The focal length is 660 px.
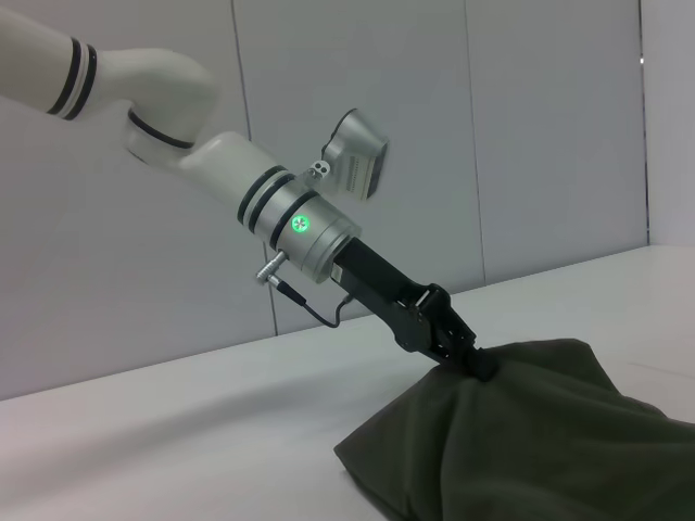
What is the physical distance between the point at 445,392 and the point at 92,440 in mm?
345

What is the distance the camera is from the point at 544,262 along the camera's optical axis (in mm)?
1188

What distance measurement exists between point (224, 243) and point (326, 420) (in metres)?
0.370

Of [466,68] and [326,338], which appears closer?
[326,338]

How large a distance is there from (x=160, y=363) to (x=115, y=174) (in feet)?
0.808

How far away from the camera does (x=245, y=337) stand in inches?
35.98

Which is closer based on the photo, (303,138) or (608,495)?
(608,495)

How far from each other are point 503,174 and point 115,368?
68.6 centimetres

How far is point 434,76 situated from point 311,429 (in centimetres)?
64.7

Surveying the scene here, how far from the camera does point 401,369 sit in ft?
2.370

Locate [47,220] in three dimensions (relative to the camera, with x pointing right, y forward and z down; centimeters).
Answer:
(-35.9, 77.9, -4.9)

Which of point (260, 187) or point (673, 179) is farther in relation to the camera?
point (673, 179)

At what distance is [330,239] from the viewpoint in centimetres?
54.3

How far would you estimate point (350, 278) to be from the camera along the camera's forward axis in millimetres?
548

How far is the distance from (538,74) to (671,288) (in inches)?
16.79

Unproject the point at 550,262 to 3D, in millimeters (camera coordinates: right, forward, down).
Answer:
(355, 1195, -1)

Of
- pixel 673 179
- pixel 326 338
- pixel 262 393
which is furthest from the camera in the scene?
pixel 673 179

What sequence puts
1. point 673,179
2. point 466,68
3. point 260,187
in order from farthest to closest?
point 673,179 > point 466,68 > point 260,187

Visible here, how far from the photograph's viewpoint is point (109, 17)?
0.799 meters

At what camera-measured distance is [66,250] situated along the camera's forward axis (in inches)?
31.21

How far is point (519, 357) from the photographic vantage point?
0.520 meters

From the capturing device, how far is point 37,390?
0.789 metres

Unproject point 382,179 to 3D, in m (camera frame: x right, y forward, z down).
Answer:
(0.044, 1.003, -0.127)
